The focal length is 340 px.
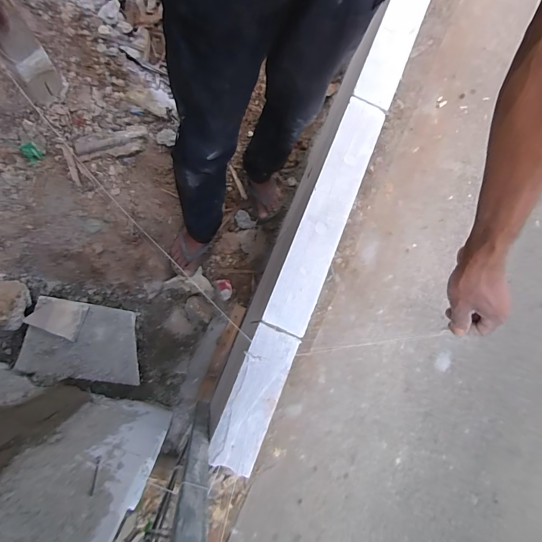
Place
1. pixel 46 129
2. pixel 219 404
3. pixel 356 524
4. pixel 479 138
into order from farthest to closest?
1. pixel 479 138
2. pixel 356 524
3. pixel 219 404
4. pixel 46 129

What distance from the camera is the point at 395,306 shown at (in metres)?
2.09

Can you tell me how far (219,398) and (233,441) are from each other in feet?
1.24

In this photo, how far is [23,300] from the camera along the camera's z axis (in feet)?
2.73

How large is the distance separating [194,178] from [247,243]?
1.412 ft

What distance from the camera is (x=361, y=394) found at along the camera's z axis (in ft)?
6.34

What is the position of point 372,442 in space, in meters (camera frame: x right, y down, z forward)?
(0.566, 0.966, 1.980)

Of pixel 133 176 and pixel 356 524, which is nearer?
pixel 133 176

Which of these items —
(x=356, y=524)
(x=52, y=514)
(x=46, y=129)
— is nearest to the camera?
(x=52, y=514)

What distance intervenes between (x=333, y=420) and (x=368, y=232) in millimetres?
1093

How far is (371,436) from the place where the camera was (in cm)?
191.1

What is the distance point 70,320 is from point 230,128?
64.8cm

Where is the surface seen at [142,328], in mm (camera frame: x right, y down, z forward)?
(-398, 176, 1035)

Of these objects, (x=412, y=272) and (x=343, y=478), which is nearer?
(x=343, y=478)

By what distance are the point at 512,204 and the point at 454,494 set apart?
205.6cm

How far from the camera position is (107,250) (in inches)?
36.59

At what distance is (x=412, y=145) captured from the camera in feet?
7.03

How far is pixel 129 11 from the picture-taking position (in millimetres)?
928

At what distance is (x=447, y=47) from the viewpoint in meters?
2.25

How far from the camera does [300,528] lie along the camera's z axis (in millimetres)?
1767

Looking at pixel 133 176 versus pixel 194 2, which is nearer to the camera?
pixel 194 2

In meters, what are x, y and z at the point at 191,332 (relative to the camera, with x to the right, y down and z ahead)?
(-0.259, 0.200, 1.101)

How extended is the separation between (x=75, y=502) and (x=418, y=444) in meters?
1.93
